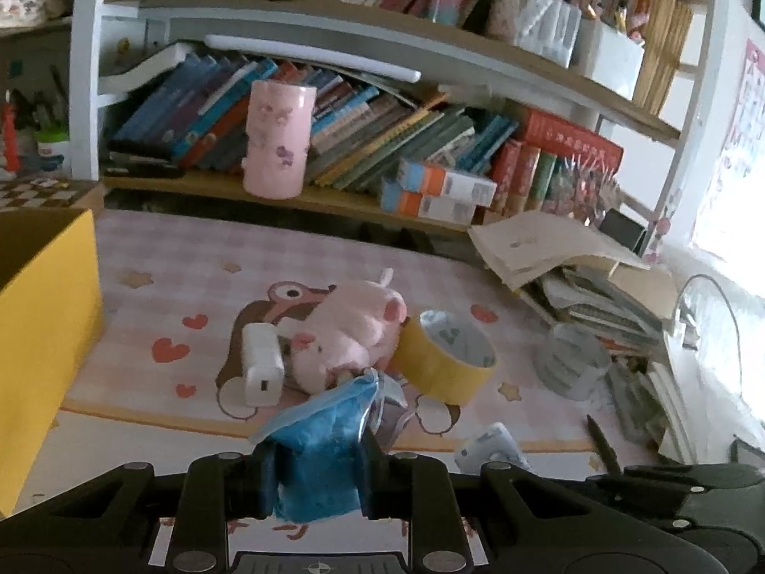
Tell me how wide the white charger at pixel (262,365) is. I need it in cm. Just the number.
3.1
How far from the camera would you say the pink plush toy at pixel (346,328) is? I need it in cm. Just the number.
32.3
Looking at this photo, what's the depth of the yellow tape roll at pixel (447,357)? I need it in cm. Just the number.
32.5
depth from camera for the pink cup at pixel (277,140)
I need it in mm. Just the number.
518
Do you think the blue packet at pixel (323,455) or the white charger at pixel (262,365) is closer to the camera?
blue packet
